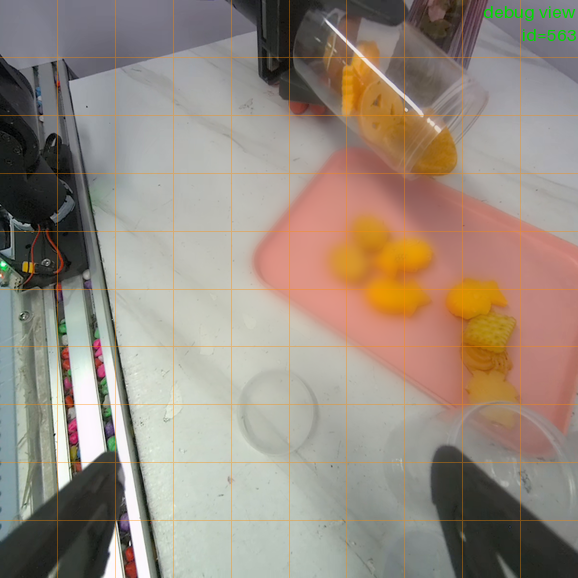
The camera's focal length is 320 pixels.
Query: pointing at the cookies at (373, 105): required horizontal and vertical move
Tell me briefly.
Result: Approximately 6.2 centimeters right and 9.0 centimeters up.
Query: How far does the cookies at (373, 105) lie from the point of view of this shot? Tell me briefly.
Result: Somewhere near 21.0 centimeters.
